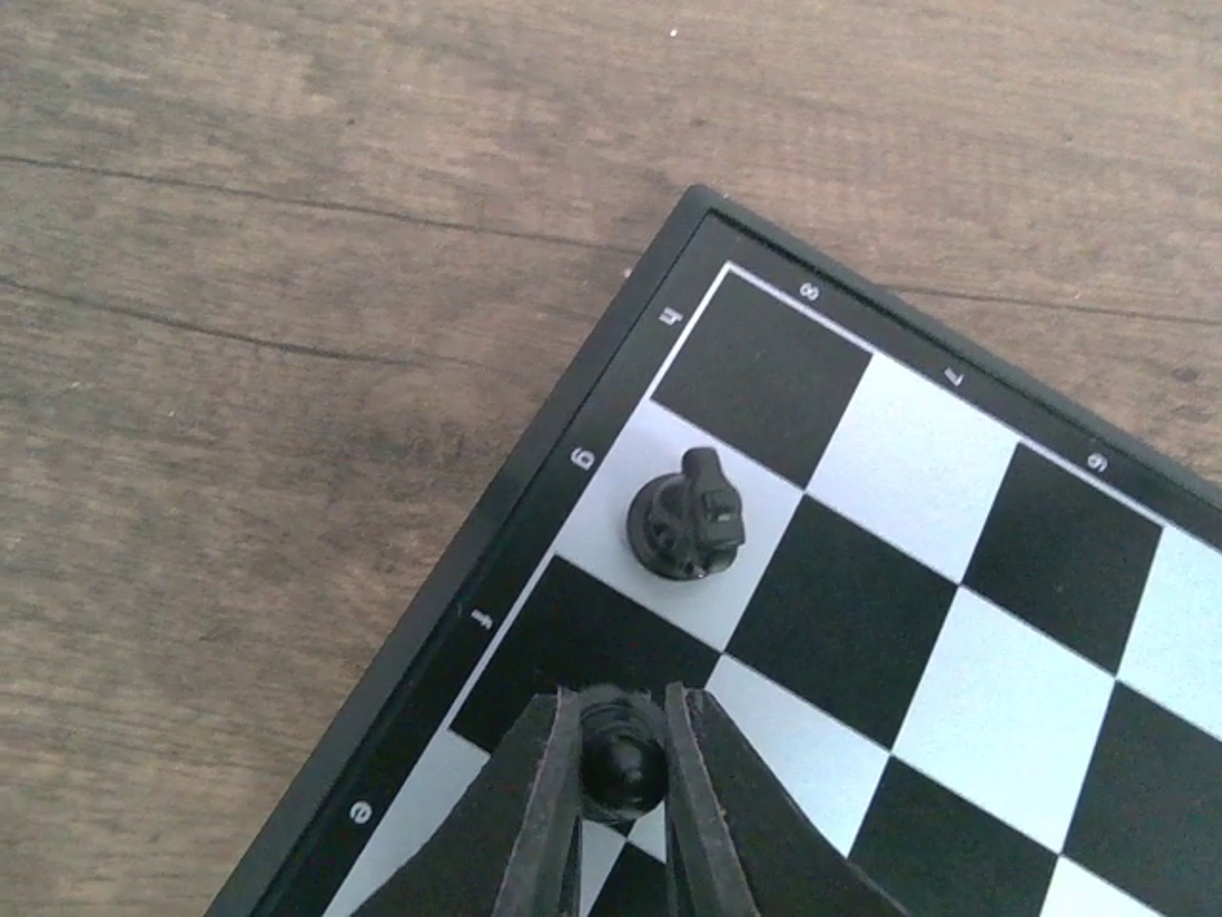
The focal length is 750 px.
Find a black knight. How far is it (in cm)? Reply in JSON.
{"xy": [692, 518], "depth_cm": 10.0}
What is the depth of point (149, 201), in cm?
14.8
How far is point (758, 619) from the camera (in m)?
0.12
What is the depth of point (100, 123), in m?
0.15
